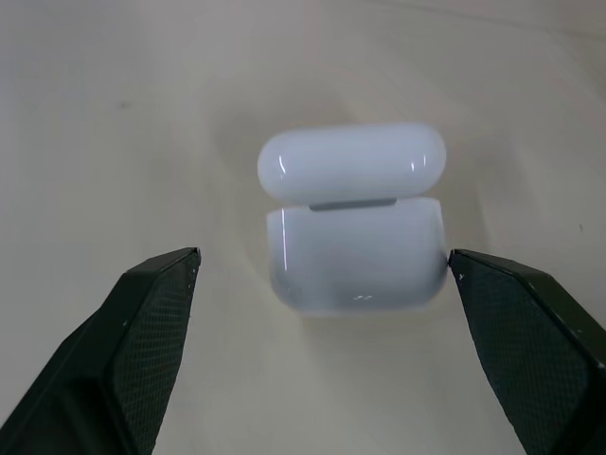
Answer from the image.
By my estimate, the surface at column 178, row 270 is 3.3 in from the camera.
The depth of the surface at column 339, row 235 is 3.6 in.
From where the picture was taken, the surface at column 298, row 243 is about 3.7 in away.
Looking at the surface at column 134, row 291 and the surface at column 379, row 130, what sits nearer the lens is the surface at column 134, row 291.
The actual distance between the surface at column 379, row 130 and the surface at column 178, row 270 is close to 2.3 in.
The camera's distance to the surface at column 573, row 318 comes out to 2.5 in.
